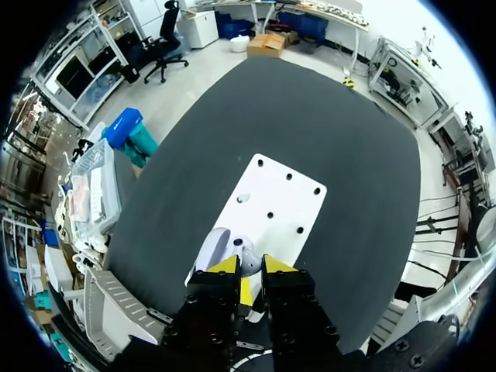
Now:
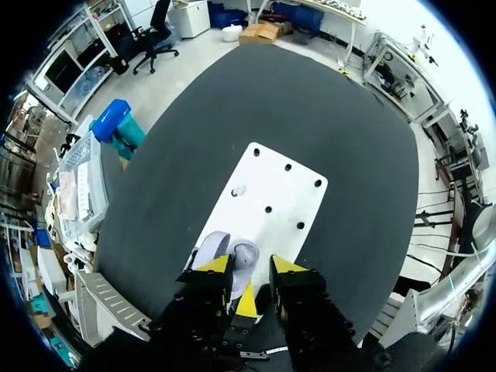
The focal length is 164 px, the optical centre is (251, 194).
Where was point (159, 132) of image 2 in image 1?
[171, 143]
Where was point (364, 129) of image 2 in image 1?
[364, 138]
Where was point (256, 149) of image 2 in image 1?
[259, 160]
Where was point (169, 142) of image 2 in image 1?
[181, 153]
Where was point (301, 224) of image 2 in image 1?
[301, 229]
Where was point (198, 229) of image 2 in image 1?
[205, 232]
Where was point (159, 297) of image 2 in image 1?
[167, 296]
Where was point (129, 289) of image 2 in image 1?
[137, 287]
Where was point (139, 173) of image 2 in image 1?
[152, 180]
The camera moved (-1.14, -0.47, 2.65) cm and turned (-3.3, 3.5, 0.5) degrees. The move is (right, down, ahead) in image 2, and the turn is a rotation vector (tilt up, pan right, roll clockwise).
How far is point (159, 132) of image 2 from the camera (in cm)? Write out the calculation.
Match in image 1: (171, 143)
Lens distortion: too large to triangulate
Depth ≈ 30.1 cm
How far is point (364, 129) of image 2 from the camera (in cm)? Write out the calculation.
Match in image 1: (364, 138)
Lens distortion: too large to triangulate
Depth ≈ 31.2 cm
